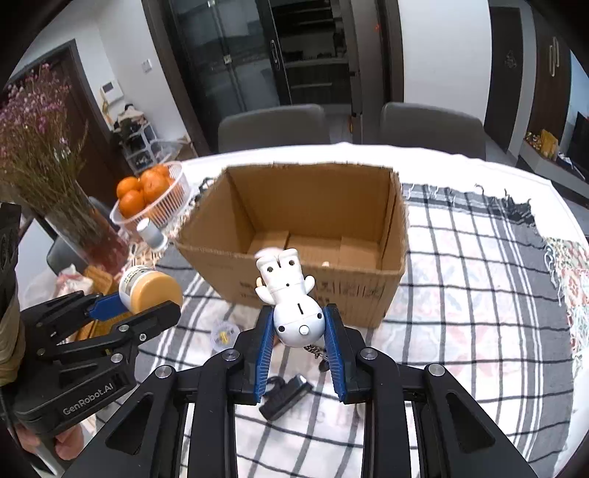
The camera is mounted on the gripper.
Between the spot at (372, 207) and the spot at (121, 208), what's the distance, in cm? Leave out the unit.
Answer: 53.8
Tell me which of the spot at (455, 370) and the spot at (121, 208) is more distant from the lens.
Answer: spot at (121, 208)
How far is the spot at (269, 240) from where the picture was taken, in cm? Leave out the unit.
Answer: 39.0
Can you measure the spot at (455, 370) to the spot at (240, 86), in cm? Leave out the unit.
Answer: 177.6
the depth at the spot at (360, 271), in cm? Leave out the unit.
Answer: 16.7
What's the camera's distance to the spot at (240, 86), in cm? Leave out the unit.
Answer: 123.8
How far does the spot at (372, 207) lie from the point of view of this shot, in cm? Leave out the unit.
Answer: 29.5
